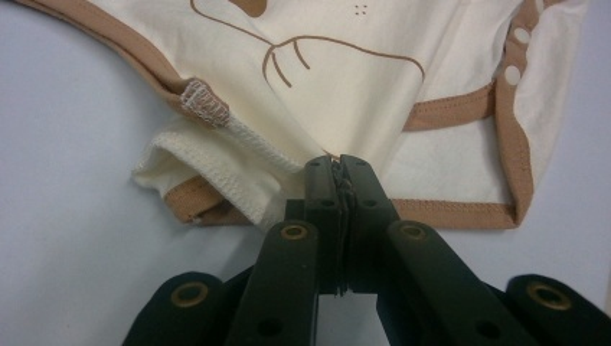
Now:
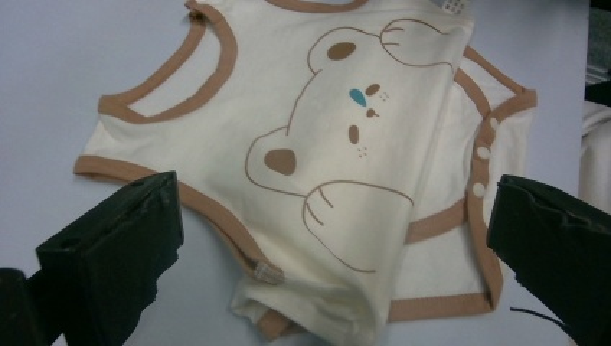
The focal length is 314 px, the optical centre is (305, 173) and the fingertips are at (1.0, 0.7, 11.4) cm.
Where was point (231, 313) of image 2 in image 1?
[134, 185]
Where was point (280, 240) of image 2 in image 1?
[225, 87]
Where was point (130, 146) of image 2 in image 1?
out of view
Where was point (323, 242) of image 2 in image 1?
[287, 108]
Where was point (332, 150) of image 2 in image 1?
[319, 0]
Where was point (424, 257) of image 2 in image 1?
[428, 150]
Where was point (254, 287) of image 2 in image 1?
[175, 134]
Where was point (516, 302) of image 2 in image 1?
[544, 225]
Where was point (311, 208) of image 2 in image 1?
[278, 62]
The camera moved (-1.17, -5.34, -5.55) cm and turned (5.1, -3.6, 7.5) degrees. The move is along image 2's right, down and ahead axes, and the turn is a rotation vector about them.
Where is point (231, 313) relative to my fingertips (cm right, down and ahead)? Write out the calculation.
In image 1: (134, 185)
Lens distortion: small
Corrected for the turn = (134, 185) rotated by (-5.1, 3.6, -7.5) degrees = (162, 233)
Shift in y = 233 - 313 = -80 px
Pixels from centre = 233 - 173 = 60 px
Depth = (focal length · move down - pixels from centre · move ahead) / shift = (314 · (-5.34) - 60 · (-5.55)) / (-80) = (-1676.76 - (-333)) / (-80) = -1343.76 / (-80) = 16.8 cm
Right of the camera = (x - centre x) · depth / focal length = (231 - 305) · 16.8 / 314 = -4.0 cm
Down from the camera = (y - centre y) · depth / focal length = (313 - 173) · 16.8 / 314 = 7.5 cm
From the fingertips = (right, down, depth) - fingertips = (-4.0, 7.5, 16.8) - (1.0, 0.7, 11.4) = (-5.0, 6.8, 5.4) cm
Is that point where the fingertips would close? no
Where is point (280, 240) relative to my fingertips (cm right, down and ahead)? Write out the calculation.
In image 1: (225, 87)
Lens distortion: small
Corrected for the turn = (225, 87) rotated by (-5.1, 3.6, -7.5) degrees = (239, 127)
Shift in y = 127 - 240 = -113 px
Pixels from centre = 127 - 173 = -46 px
Depth = (focal length · move down - pixels from centre · move ahead) / shift = (314 · (-5.34) - (-46) · (-5.55)) / (-113) = (-1676.76 - 255.3) / (-113) = -1932.06 / (-113) = 17.1 cm
Right of the camera = (x - centre x) · depth / focal length = (280 - 305) · 17.1 / 314 = -1.4 cm
Down from the camera = (y - centre y) · depth / focal length = (240 - 173) · 17.1 / 314 = 3.6 cm
From the fingertips = (right, down, depth) - fingertips = (-1.4, 3.6, 17.1) - (1.0, 0.7, 11.4) = (-2.4, 2.9, 5.7) cm
Is that point where the fingertips would close? no
